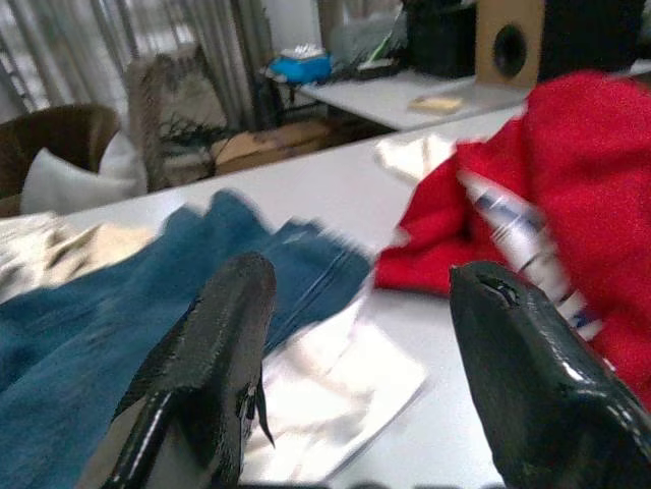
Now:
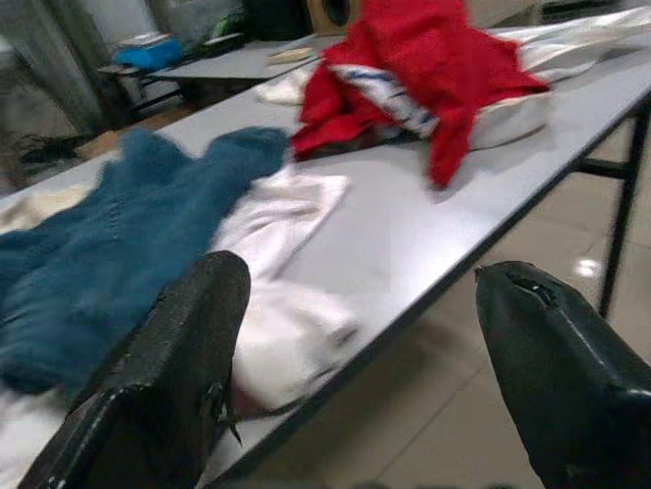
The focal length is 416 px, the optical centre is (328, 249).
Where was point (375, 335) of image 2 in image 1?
out of view
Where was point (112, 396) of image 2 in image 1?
on the gripper
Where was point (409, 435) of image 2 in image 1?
out of view
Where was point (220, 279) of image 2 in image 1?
on the gripper
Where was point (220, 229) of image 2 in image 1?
hidden
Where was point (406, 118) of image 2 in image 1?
hidden
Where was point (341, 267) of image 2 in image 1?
out of view
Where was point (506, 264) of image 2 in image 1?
on the gripper
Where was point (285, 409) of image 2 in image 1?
out of view
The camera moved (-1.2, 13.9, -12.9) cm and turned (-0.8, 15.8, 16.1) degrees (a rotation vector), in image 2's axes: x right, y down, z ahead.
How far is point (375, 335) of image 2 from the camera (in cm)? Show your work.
Match in image 1: out of view, so can't triangulate
Depth by eye ≈ 25.9 cm
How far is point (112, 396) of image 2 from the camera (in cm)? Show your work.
Match in image 1: it moves with the camera, so can't triangulate
Depth by eye ≈ 5.6 cm
